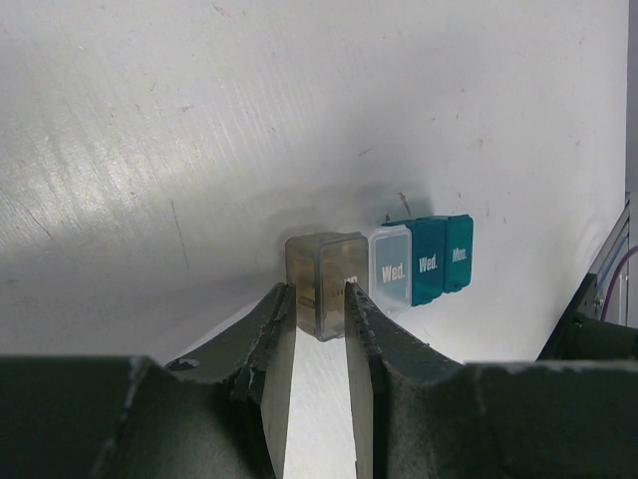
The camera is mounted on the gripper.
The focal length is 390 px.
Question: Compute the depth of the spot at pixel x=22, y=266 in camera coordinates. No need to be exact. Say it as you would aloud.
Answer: Ten centimetres.

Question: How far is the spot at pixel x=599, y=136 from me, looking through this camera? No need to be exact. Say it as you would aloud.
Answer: Forty-four centimetres.

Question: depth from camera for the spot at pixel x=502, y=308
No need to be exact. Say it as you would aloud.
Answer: Thirty-one centimetres.

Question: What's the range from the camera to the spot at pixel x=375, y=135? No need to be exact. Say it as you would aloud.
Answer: Nineteen centimetres.

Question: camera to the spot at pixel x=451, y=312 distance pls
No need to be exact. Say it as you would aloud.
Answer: Twenty-five centimetres.

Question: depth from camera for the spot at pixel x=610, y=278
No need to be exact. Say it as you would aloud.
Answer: Fifty-six centimetres.

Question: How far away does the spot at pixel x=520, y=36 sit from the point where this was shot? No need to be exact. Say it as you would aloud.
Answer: Twenty-eight centimetres.

